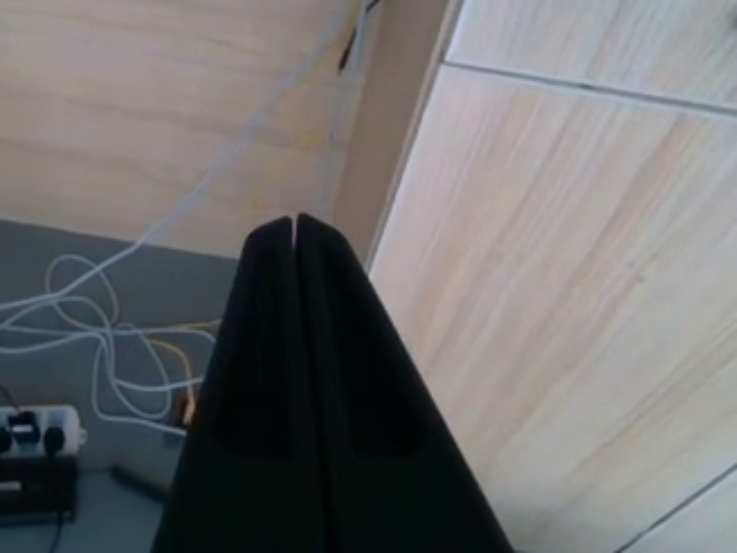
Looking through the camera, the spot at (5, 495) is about 99 centimeters away.
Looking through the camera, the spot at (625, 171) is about 57 centimeters away.
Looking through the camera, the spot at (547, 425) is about 85 centimeters away.
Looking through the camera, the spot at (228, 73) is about 106 centimeters away.
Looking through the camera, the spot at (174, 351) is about 121 centimeters away.
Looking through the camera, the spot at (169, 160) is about 119 centimeters away.
